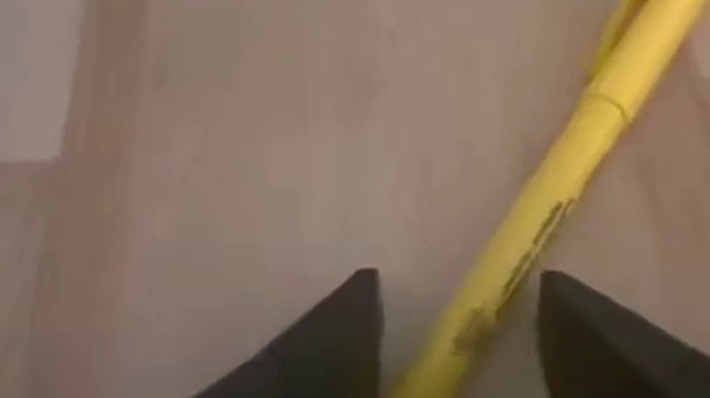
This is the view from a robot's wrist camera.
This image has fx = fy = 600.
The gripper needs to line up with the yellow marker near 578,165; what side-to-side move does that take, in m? Best guess: 0.019 meters to the right.
